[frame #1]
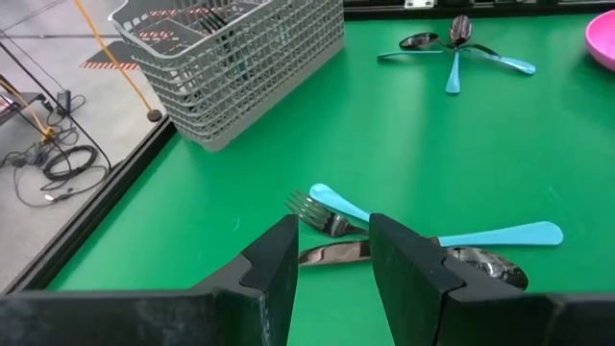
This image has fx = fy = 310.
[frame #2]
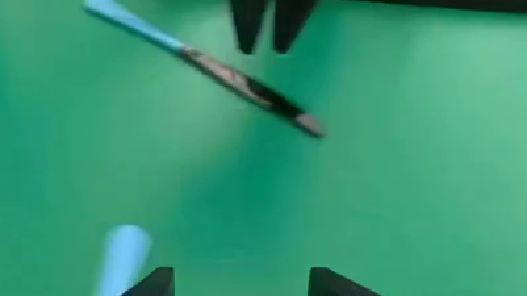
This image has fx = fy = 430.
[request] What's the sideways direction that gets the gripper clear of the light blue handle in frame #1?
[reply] left
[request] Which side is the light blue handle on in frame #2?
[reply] left
